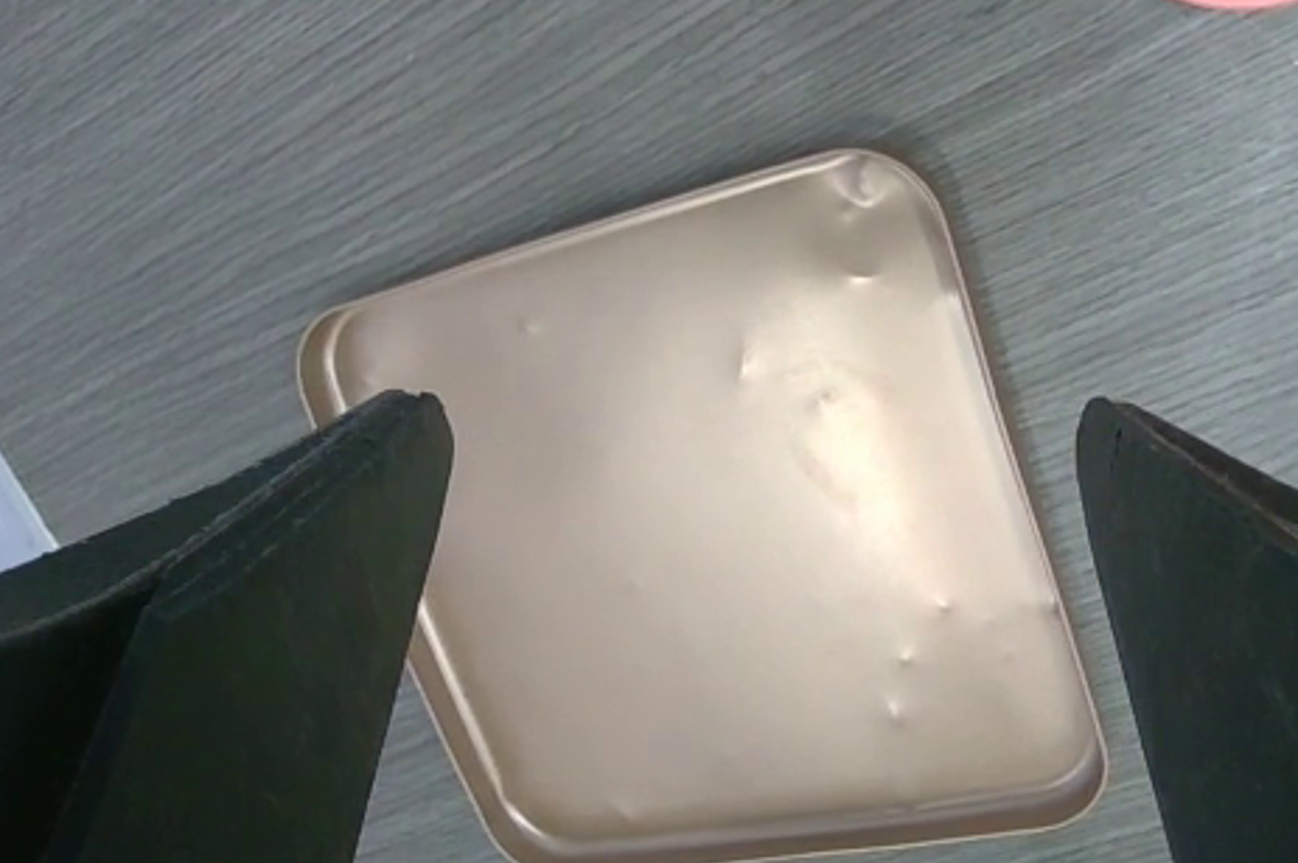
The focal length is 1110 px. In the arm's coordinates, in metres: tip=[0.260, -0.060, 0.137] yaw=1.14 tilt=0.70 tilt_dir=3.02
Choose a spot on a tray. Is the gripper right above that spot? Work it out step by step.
Tray: pixel (741, 612)
Going straight down, the gripper lands at: (890, 252)
Offset right in the picture ~ -0.040 m
Offset up in the picture ~ -0.103 m
Picture right, in the arm's axes = (cos(yaw), sin(yaw)) = (cos(1.14), sin(1.14)) = (0.418, 0.909)
Picture up, in the arm's axes = (-sin(yaw), cos(yaw)) = (-0.909, 0.418)
Move = offset right * picture right + offset up * picture up = -0.040 * (0.418, 0.909) + (-0.103) * (-0.909, 0.418) = (0.077, -0.079) m
New position = tip + move = (0.260, -0.060) + (0.077, -0.079) = (0.337, -0.139) m
Distance to move = sqrt(0.077**2 + (-0.079)**2) = 0.110 m
Lined up (within 0.02 m)? 0.110 >= 0.02, so no
